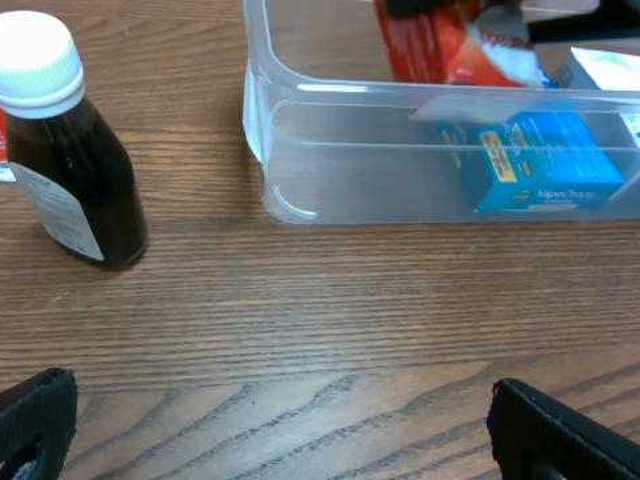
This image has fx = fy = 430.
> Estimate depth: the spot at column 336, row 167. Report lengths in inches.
8.1 inches.
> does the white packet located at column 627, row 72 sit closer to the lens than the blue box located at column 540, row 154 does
No.
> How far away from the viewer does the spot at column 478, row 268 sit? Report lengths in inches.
9.7 inches.
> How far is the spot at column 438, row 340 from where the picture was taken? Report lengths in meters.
0.216 meters.
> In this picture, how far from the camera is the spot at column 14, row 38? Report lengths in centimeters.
12.2 centimeters.
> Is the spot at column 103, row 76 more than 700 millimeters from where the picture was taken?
No.
